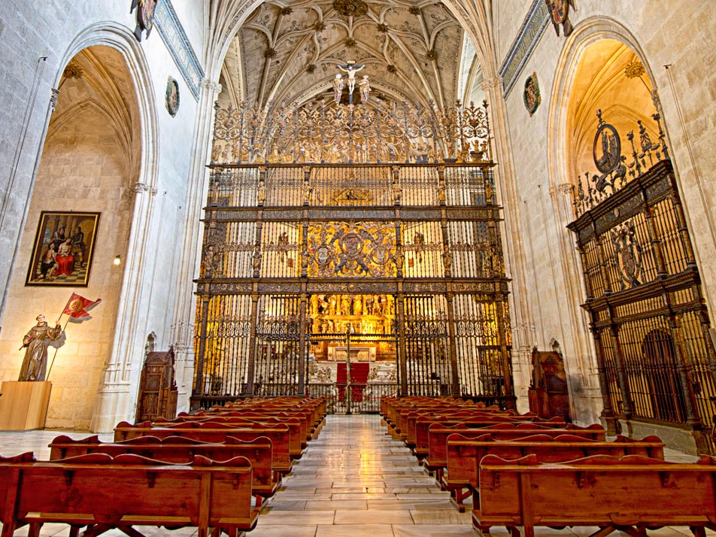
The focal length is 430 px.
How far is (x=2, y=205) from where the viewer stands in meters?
5.96

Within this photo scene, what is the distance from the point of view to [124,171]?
39.1ft

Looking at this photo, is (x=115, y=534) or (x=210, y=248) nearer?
(x=115, y=534)

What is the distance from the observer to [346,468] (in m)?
5.40

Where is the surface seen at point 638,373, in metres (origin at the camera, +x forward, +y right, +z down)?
(8.09, 5.33, 2.00)

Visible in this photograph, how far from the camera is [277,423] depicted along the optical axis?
517 centimetres

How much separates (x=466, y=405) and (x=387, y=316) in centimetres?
874

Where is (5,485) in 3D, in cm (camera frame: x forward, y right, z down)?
(239, -198, 122)

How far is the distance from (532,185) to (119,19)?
10.7m

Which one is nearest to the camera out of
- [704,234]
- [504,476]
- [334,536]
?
[504,476]

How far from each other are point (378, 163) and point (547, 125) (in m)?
5.14

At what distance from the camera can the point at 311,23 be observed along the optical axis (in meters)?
20.5

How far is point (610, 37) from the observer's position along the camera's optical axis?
331 inches

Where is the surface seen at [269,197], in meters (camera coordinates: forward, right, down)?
(15.03, -3.12, -2.51)

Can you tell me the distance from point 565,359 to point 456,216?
5.31 metres

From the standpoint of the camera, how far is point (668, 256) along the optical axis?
25.0 feet

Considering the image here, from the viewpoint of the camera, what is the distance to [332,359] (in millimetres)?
16469

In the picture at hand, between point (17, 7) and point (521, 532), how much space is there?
355 inches

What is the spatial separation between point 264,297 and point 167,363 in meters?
3.78

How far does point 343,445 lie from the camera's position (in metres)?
7.18

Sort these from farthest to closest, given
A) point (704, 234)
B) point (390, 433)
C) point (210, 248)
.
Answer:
point (210, 248) → point (390, 433) → point (704, 234)

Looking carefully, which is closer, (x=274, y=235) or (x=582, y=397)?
(x=582, y=397)

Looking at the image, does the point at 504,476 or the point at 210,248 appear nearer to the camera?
the point at 504,476
